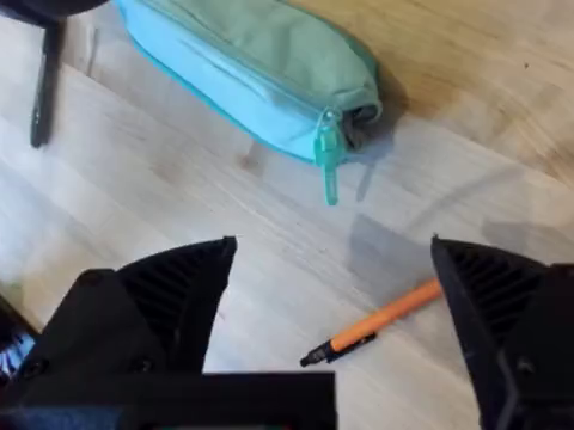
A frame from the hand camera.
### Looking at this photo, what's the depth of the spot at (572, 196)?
23.1 centimetres.

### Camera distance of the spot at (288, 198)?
33.0 centimetres.

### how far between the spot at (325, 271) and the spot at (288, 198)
6.1 centimetres.

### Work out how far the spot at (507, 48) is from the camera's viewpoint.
24.2 centimetres.

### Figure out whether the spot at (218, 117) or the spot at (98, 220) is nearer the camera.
The spot at (218, 117).

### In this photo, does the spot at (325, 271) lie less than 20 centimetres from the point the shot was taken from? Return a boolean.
False

